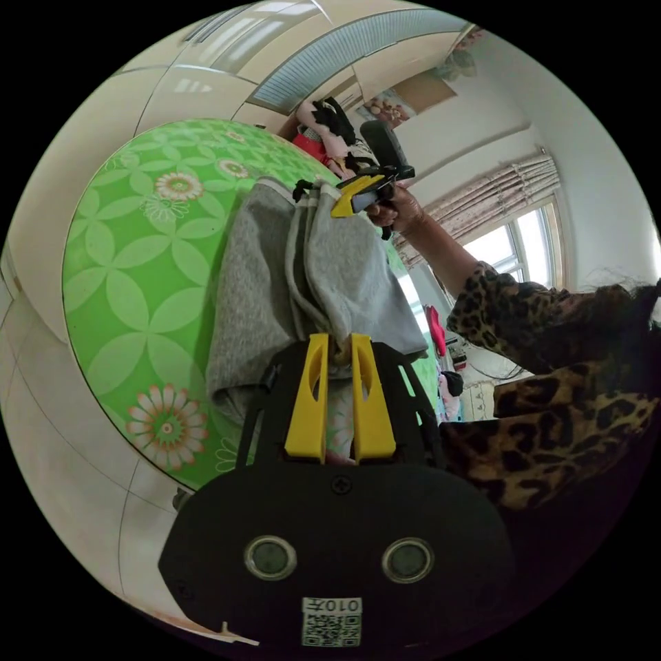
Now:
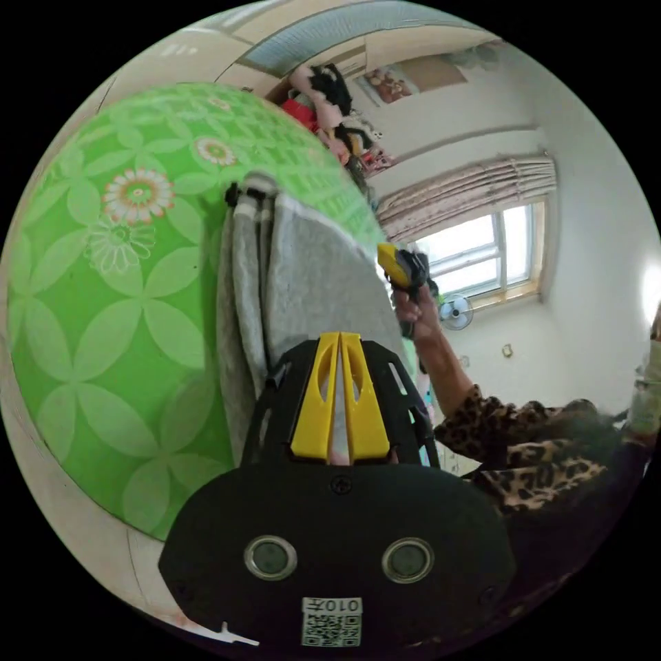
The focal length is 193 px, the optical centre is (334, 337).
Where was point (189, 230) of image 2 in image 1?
[213, 209]
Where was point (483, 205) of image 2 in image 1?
[494, 217]
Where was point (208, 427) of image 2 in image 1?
[193, 326]
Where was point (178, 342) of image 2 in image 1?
[191, 266]
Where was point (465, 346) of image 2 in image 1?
[495, 366]
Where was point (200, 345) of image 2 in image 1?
[206, 272]
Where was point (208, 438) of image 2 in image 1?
[190, 334]
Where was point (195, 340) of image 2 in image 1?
[203, 268]
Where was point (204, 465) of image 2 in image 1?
[177, 355]
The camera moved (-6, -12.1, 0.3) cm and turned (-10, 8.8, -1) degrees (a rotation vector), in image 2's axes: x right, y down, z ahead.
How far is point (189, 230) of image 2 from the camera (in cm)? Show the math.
In image 1: (213, 209)
Lens distortion: too large to triangulate
Depth by eye ≈ 15.2 cm
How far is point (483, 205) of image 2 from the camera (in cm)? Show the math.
In image 1: (494, 217)
Lens distortion: too large to triangulate
Depth by eye ≈ 164.3 cm
